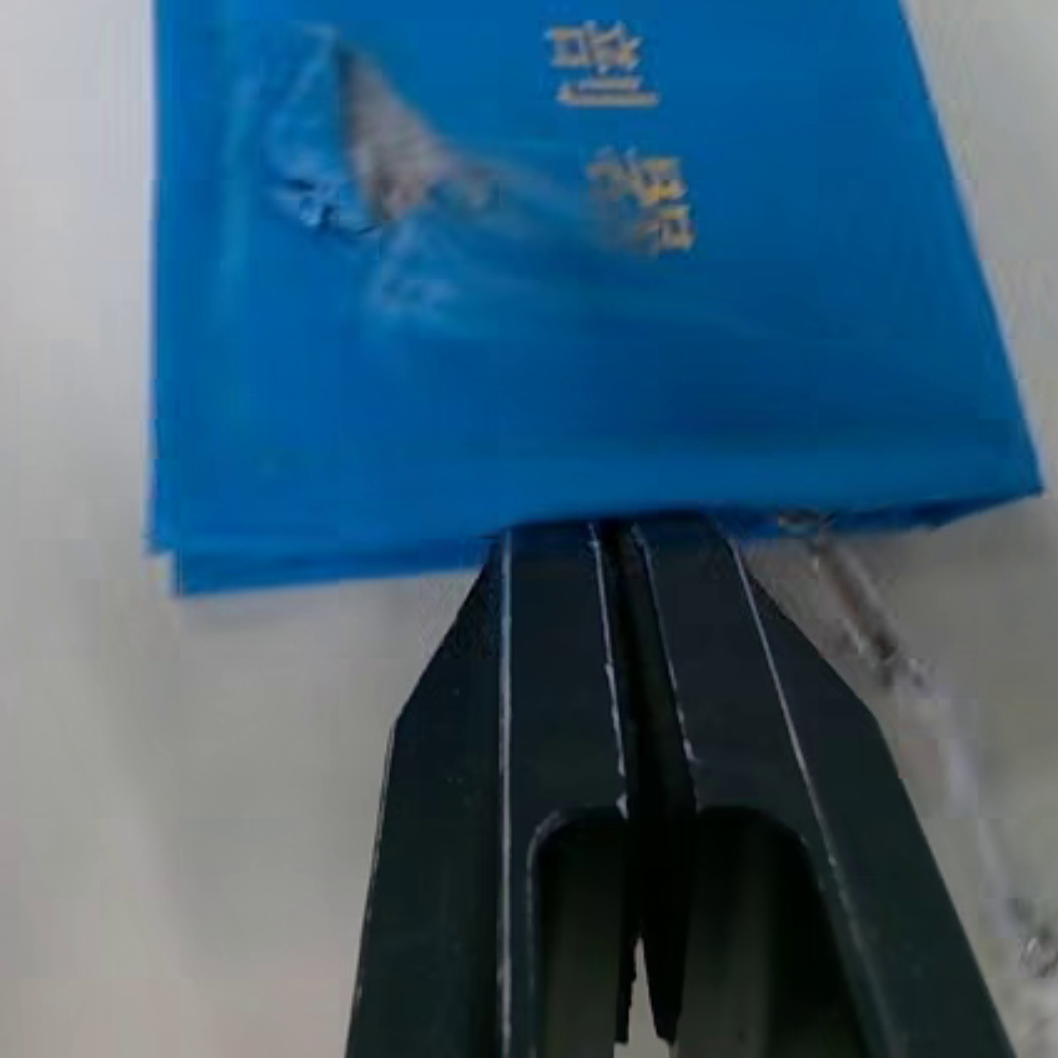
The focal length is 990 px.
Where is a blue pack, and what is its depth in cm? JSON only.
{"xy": [557, 203], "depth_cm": 10.1}
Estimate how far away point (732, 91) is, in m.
0.108
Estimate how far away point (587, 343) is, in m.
0.095
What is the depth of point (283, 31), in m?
0.103
